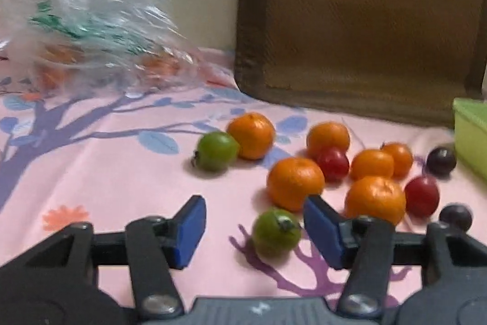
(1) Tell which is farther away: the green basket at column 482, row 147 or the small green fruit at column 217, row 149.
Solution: The green basket
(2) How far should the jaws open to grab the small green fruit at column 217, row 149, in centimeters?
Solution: 2.9 centimeters
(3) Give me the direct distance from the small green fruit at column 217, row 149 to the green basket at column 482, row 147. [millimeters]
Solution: 259 millimeters
